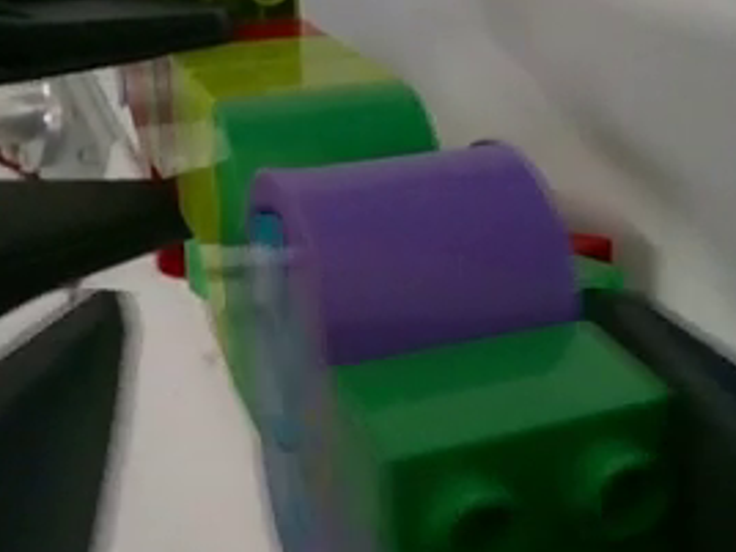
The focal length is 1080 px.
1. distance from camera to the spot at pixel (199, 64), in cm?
18.3 cm
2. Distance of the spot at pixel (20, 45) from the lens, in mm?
175 mm
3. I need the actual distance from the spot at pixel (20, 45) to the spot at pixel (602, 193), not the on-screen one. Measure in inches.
5.9 in
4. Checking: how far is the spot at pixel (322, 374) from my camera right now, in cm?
11.7 cm
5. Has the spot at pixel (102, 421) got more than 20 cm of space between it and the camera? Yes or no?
no
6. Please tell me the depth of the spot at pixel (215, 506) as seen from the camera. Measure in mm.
489 mm
